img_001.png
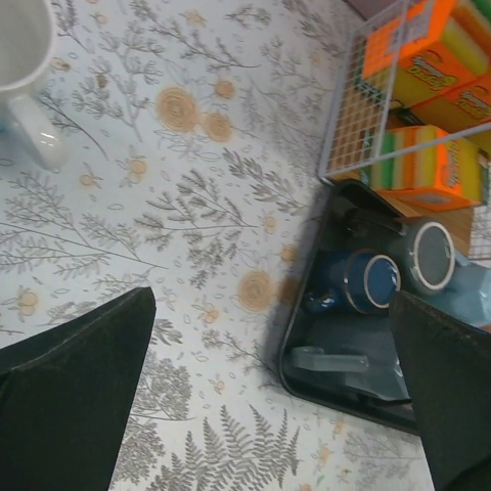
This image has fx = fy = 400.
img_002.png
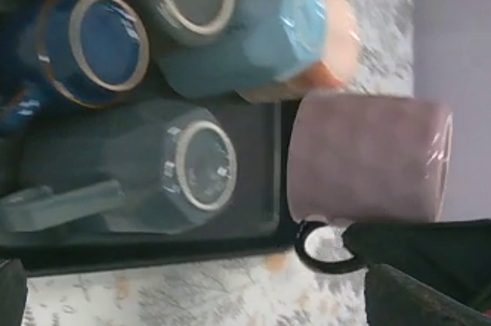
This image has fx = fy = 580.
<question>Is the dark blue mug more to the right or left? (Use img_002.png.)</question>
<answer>left</answer>
